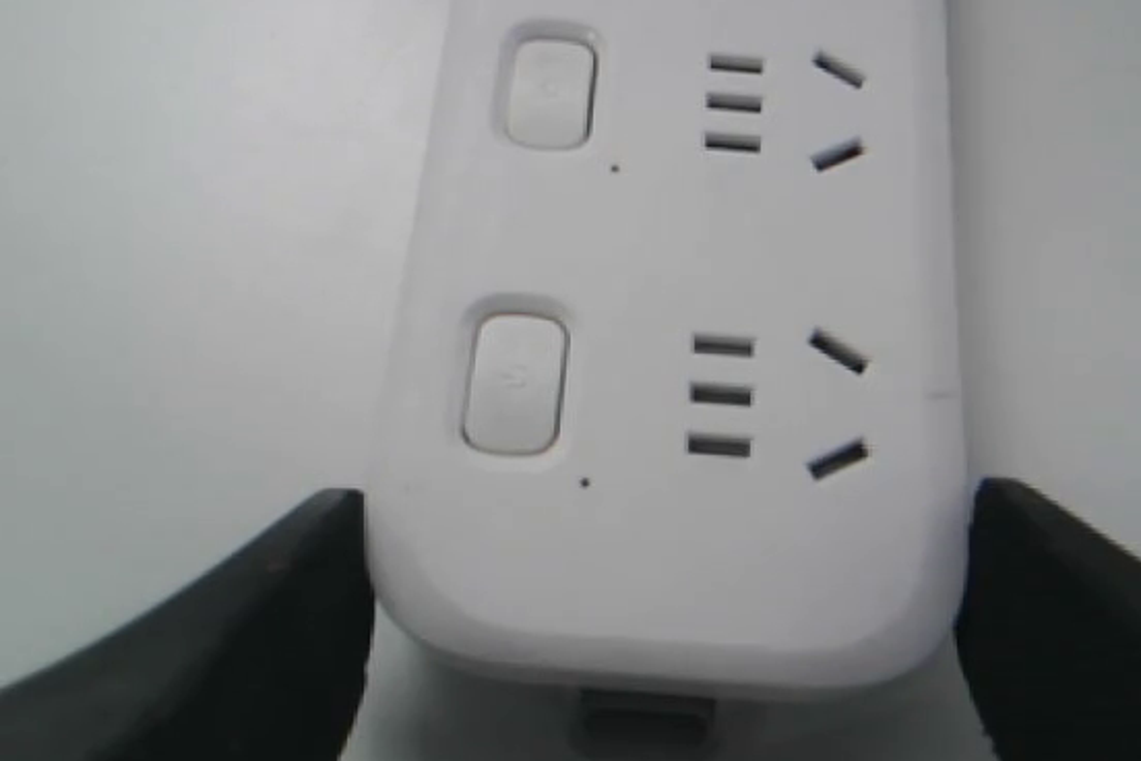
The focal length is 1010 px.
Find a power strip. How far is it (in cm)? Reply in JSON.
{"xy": [668, 468], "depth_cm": 10.4}
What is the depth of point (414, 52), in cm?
17.0
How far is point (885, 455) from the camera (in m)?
0.107
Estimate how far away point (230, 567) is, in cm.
9.6
